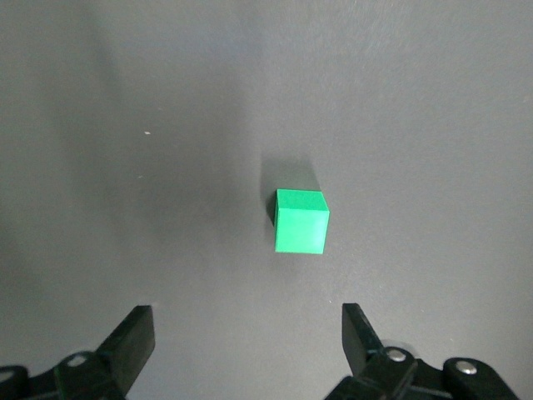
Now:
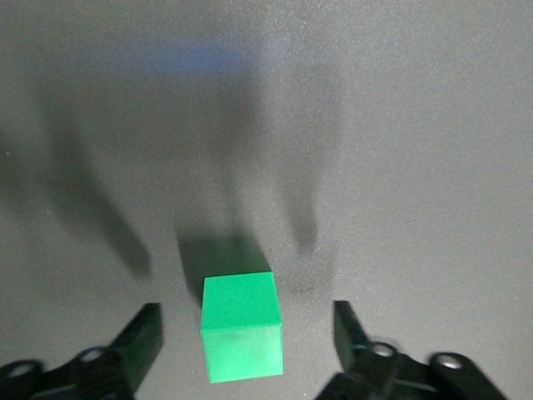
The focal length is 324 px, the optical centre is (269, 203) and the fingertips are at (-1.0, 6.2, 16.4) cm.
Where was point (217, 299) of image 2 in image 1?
[287, 197]
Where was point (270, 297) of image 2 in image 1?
[320, 200]
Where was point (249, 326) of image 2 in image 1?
[309, 210]
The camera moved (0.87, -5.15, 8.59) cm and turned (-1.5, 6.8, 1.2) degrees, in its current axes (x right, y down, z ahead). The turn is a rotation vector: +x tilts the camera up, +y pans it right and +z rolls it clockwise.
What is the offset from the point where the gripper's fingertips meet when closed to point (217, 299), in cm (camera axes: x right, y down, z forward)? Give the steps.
In image 1: (287, 197)
Lens distortion: small
With the camera's turn undone = (287, 197) rotated by (1.5, -6.8, -1.2) degrees = (248, 189)
Disparity in y = 189 - 299 = -110 px
Pixels from centre = 189 - 203 = -14 px
Depth = (focal length * move down - pixels from centre * move ahead) / disparity = (324 * (-5.15) - (-14) * 8.59) / (-110) = (-1668.6 - (-120.26)) / (-110) = -1548.34 / (-110) = 14.1 cm
Right of the camera = (x - centre x) * depth / focal length = (217 - 269) * 14.1 / 324 = -2.3 cm
Down from the camera = (y - centre y) * depth / focal length = (299 - 203) * 14.1 / 324 = 4.2 cm
Offset = (right, down, depth) - fingertips = (-2.3, 4.2, 14.1) - (-1.0, 6.2, 16.4) = (-1.3, -2.0, -2.3) cm
Between the fingers? no
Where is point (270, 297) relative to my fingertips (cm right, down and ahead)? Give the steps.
In image 1: (320, 200)
Lens distortion: small
With the camera's turn undone = (320, 200) rotated by (1.5, -6.8, -1.2) degrees = (281, 191)
Disparity in y = 191 - 297 = -106 px
Pixels from centre = 191 - 203 = -12 px
Depth = (focal length * move down - pixels from centre * move ahead) / disparity = (324 * (-5.15) - (-12) * 8.59) / (-106) = (-1668.6 - (-103.08)) / (-106) = -1565.52 / (-106) = 14.8 cm
Right of the camera = (x - centre x) * depth / focal length = (270 - 269) * 14.8 / 324 = 0.0 cm
Down from the camera = (y - centre y) * depth / focal length = (297 - 203) * 14.8 / 324 = 4.3 cm
Offset = (right, down, depth) - fingertips = (0.0, 4.3, 14.8) - (-1.0, 6.2, 16.4) = (1.0, -1.9, -1.6) cm
Between the fingers? no
